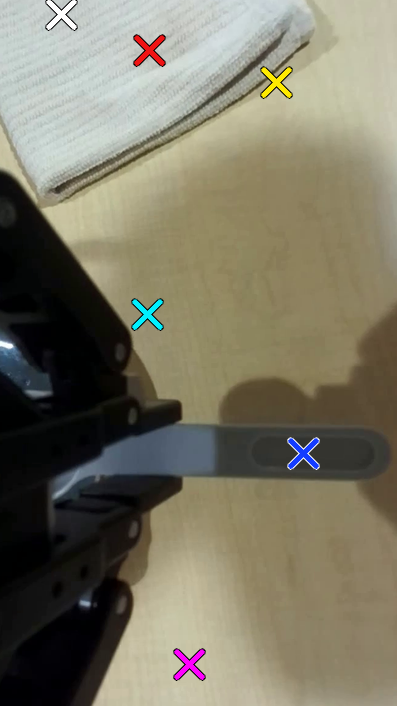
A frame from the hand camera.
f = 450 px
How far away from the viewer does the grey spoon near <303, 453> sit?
164 mm
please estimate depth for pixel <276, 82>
279 mm
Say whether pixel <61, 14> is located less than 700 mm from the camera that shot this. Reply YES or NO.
YES
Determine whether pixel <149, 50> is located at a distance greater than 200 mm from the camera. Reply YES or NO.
YES
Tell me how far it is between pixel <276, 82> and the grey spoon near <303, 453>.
232 mm
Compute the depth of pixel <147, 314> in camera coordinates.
285 mm
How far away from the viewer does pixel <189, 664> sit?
272 mm
